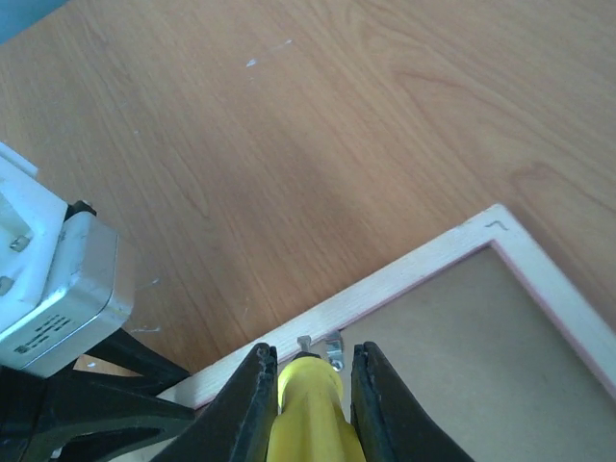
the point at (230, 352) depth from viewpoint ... 22.0 centimeters
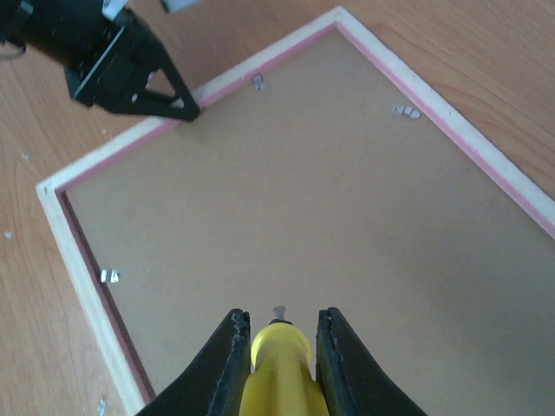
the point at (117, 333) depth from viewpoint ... 26.3 centimeters
